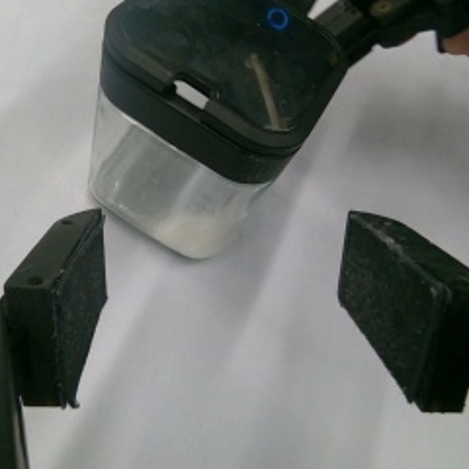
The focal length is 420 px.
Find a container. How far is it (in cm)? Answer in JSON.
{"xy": [223, 69], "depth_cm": 13.7}
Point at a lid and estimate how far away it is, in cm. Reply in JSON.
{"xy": [241, 47], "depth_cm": 14.3}
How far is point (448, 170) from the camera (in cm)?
26.8
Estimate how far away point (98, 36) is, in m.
0.246
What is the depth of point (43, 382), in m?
0.074
